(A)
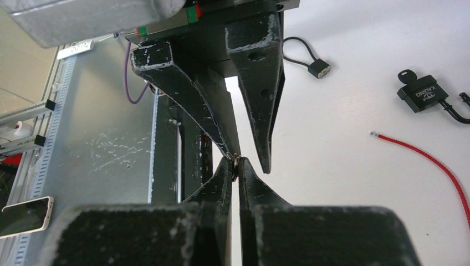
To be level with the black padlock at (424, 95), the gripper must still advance 22 centimetres.
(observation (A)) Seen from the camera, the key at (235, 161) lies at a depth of 14 centimetres.
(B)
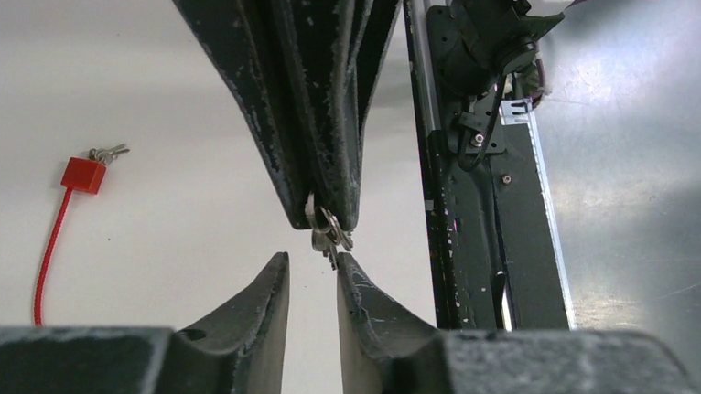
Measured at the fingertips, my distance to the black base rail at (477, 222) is 34 centimetres.
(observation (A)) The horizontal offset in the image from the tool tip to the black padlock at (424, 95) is 31 centimetres to the right.
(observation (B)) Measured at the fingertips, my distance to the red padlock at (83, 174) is 35 centimetres.
